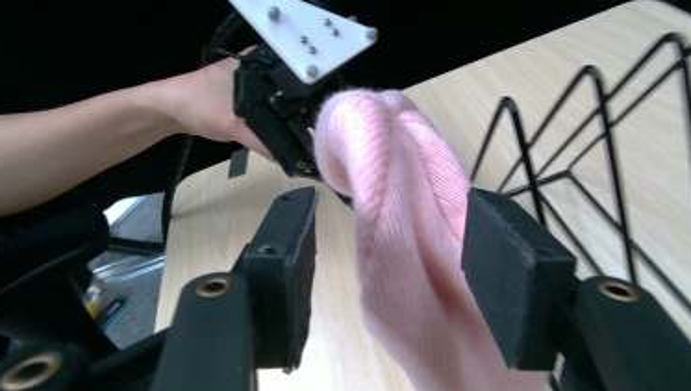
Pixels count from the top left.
What's the camera's distance to pixel x=288, y=360, in inches? -> 3.1
What's the camera's distance to pixel x=528, y=86, in inches? -> 16.3
What's the camera's distance to pixel x=126, y=269, in inches? -> 54.1
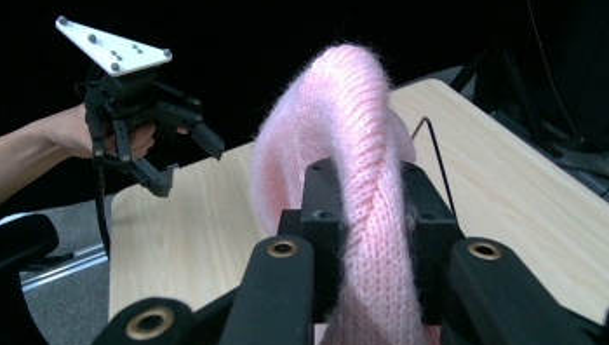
What's the camera's distance to pixel x=507, y=199, in inches? -> 18.4
What's the camera's distance to pixel x=585, y=74, in inches? -> 48.7
What's the camera's distance to pixel x=326, y=311, in inches? -> 3.3
